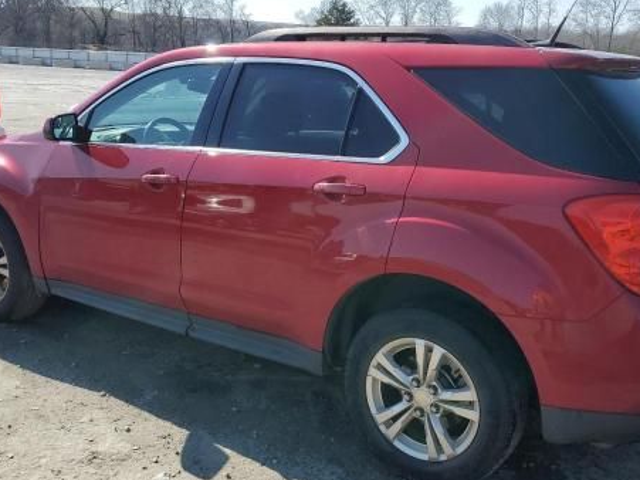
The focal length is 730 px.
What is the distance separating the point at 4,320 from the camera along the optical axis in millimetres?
4679

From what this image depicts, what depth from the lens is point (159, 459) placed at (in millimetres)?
3236

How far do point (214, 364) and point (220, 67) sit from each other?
1685 mm

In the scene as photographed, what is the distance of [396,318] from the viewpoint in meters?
3.01

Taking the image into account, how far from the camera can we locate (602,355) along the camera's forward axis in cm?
258

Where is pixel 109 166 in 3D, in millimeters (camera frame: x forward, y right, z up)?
(3959, -1134, 395)

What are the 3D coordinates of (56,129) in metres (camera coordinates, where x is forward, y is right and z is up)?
(4.28, -1.54, 0.64)

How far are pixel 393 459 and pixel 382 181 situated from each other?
1186 mm

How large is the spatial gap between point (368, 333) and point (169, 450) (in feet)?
3.49

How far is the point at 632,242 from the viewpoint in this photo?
2535 millimetres

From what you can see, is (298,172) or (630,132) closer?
(630,132)

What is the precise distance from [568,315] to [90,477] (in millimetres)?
2048

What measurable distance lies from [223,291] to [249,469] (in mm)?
848

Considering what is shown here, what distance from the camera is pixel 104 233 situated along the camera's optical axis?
4.01 m

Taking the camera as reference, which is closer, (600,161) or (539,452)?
(600,161)

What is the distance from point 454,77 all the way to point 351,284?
0.96 metres

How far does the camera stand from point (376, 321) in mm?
3084

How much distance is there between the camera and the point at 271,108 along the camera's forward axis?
3.51 meters

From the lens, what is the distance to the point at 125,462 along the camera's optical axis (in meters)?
3.21

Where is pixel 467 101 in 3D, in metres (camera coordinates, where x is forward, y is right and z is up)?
(2.92, 0.59, 0.56)

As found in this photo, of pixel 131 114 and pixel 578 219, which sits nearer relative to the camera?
pixel 578 219

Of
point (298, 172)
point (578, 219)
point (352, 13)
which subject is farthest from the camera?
point (352, 13)

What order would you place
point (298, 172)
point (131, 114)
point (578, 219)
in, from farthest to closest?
point (131, 114), point (298, 172), point (578, 219)
